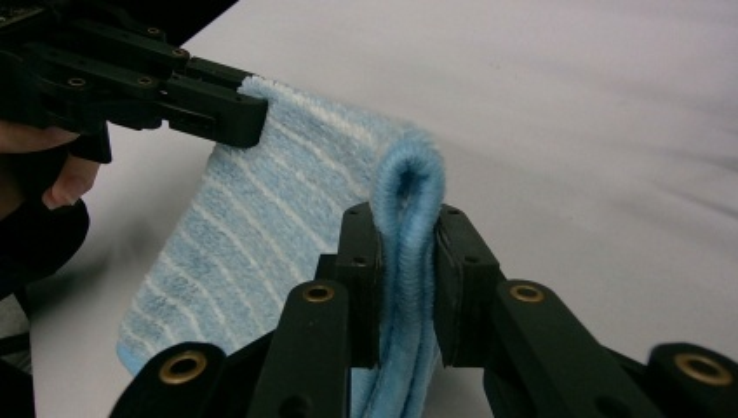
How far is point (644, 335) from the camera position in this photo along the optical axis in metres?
0.130

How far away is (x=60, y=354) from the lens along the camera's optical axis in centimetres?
22.8

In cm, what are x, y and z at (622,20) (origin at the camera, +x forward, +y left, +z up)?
(21.7, -14.7, 10.9)

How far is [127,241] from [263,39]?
0.236m

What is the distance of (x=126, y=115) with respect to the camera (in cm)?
14.7

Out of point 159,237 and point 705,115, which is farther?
point 159,237

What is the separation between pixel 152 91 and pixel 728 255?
22.3cm

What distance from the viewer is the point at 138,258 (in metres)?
0.254

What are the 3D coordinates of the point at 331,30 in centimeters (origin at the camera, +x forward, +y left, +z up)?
(33.9, 3.3, 16.0)

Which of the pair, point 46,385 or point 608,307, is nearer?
point 608,307

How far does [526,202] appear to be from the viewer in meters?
0.174

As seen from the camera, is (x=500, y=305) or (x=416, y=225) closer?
(x=500, y=305)

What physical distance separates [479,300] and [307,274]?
0.278 ft

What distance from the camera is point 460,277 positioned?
7.2 cm

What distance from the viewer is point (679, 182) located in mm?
155

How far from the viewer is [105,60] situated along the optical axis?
172 mm

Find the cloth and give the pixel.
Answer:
(261, 216)

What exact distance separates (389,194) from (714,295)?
0.125m
